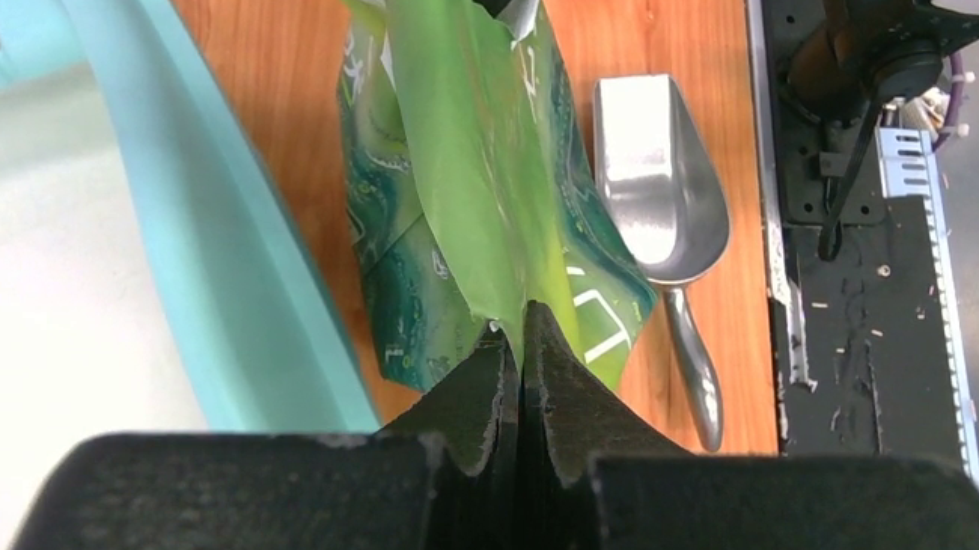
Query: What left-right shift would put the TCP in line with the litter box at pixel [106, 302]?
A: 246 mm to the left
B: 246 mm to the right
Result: A
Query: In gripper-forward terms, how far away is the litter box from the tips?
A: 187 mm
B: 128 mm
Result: B
